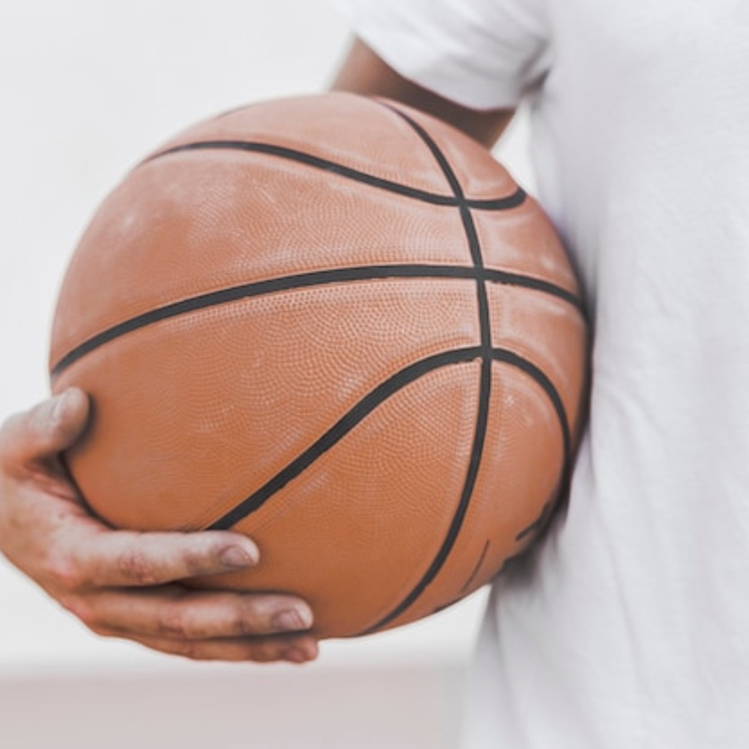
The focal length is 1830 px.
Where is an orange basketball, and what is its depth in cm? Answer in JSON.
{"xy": [326, 352], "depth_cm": 79.2}
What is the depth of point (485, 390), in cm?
80.0
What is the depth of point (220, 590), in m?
0.826
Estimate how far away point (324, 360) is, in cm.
79.2
